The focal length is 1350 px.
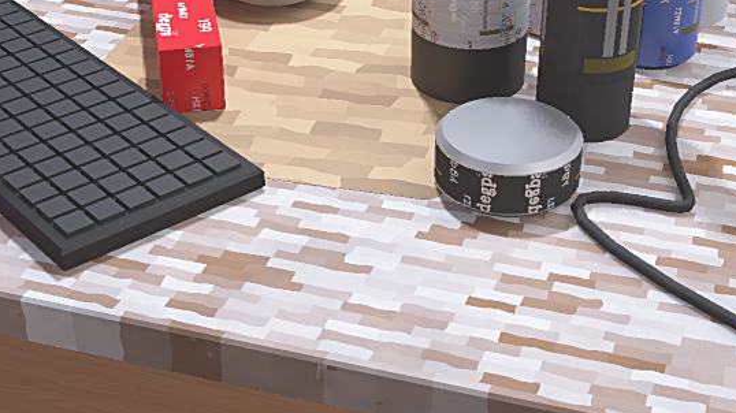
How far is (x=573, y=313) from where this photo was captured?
2.245 feet

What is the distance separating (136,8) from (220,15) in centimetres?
6.4

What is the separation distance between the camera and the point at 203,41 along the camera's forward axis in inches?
33.02

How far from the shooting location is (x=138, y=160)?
2.546 ft

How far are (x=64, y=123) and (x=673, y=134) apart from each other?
14.53 inches

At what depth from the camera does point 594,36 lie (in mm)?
786

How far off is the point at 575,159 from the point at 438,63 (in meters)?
0.141

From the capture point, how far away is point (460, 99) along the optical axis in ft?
2.836

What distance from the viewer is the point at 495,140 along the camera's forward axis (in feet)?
2.493

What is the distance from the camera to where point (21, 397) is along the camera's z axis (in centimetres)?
195.4

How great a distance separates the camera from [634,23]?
2.599 ft

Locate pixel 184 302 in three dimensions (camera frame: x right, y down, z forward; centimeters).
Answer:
(-9.4, 4.9, 69.3)

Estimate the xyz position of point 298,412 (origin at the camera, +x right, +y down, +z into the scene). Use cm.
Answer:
(-9.8, 29.2, 192.5)

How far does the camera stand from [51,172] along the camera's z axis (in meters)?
0.765

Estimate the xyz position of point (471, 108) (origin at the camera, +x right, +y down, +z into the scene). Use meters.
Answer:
(0.061, -0.057, 0.790)
